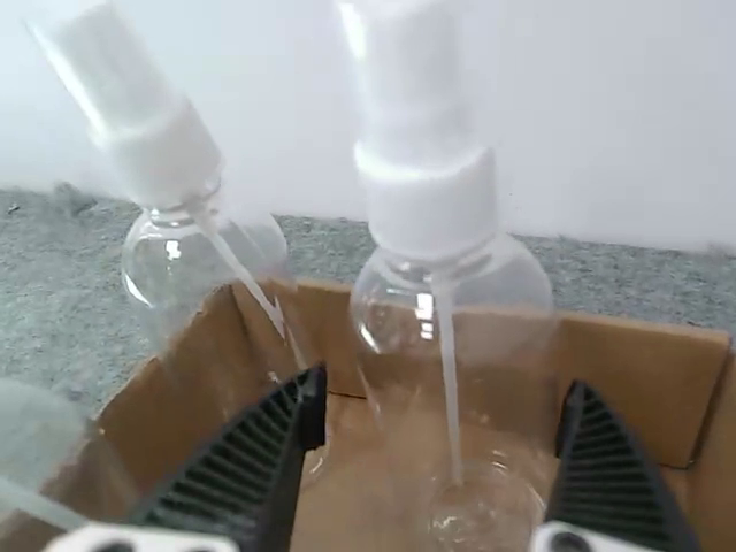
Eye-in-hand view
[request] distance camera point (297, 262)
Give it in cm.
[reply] 29.0 cm.
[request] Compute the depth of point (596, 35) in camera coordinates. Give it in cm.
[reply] 22.3 cm.
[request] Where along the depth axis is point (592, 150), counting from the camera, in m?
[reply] 0.252 m.
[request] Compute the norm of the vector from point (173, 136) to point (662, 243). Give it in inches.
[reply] 9.7 in.
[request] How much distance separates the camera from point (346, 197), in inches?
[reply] 12.6 in.
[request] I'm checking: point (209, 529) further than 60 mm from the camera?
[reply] Yes.
